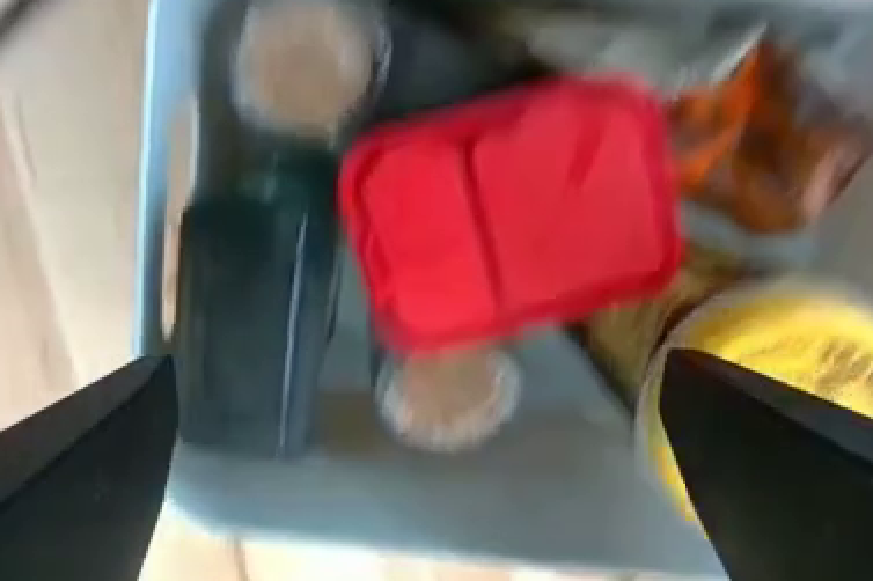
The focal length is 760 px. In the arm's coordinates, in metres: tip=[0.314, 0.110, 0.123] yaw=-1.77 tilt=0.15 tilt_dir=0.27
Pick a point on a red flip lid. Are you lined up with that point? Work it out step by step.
Red flip lid: at (505, 190)
Spot straight below the gripper: (432, 305)
Error right in the picture ≈ 0.014 m
Error up in the picture ≈ 0.023 m
Picture right, in the arm's axes = (cos(yaw), sin(yaw)) = (cos(-1.77), sin(-1.77)) = (-0.198, -0.980)
Picture up, in the arm's axes = (-sin(yaw), cos(yaw)) = (0.980, -0.198)
Move = error right * picture right + error up * picture up = 0.014 * (-0.198, -0.980) + 0.023 * (0.980, -0.198) = (0.020, -0.018) m
Goal = tip + move = (0.314, 0.110) + (0.020, -0.018) = (0.334, 0.092) m
Length of the move = sqrt(0.020^2 + (-0.018)^2) = 0.027 m
Lined up (within 0.02 m)? 0.027 >= 0.02, so no
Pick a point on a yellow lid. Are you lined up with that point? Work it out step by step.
Yellow lid: at (804, 336)
Spot straight below the gripper: (432, 305)
Error right in the picture ≈ 0.063 m
Error up in the picture ≈ 0.001 m
Picture right, in the arm's axes = (cos(yaw), sin(yaw)) = (cos(-1.77), sin(-1.77)) = (-0.198, -0.980)
Picture up, in the arm's axes = (-sin(yaw), cos(yaw)) = (0.980, -0.198)
Move = error right * picture right + error up * picture up = 0.063 * (-0.198, -0.980) + 0.001 * (0.980, -0.198) = (-0.011, -0.062) m
Goal = tip + move = (0.314, 0.110) + (-0.011, -0.062) = (0.303, 0.048) m
Length of the move = sqrt((-0.011)^2 + (-0.062)^2) = 0.063 m
Lined up (within 0.02 m)? 0.063 >= 0.02, so no
